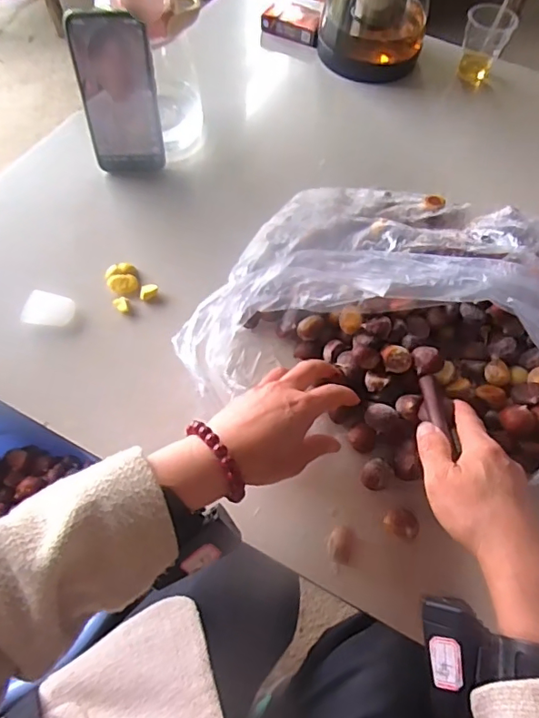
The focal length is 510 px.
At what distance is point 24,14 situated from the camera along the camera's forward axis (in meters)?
1.707

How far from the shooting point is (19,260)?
0.554 metres

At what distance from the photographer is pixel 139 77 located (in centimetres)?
54.8

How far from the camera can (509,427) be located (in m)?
0.441

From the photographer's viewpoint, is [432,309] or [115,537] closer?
[115,537]

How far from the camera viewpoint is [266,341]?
51.1cm

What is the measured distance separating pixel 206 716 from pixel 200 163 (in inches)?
23.04

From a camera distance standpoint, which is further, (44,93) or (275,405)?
(44,93)

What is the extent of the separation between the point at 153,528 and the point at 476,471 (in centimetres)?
21.4

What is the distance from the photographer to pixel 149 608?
20.02 inches

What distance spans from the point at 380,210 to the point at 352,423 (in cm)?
22.6

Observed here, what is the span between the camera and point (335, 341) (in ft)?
1.595

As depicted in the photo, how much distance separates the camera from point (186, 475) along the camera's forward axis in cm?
33.6

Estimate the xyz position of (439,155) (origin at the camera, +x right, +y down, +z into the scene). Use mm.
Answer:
(228, -273, 701)

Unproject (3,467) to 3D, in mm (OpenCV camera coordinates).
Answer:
(-365, 150, 695)

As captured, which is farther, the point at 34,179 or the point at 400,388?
the point at 34,179

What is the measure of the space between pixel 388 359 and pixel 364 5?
0.546 m

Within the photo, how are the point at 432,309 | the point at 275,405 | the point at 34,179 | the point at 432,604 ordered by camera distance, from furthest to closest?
the point at 34,179, the point at 432,309, the point at 275,405, the point at 432,604

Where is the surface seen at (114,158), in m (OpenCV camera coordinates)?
(-0.184, -0.238, 0.616)

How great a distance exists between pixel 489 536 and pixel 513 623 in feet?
0.159

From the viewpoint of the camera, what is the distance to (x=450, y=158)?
702mm

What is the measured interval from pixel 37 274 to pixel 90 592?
35.1 cm

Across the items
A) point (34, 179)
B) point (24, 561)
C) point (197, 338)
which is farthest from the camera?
point (34, 179)
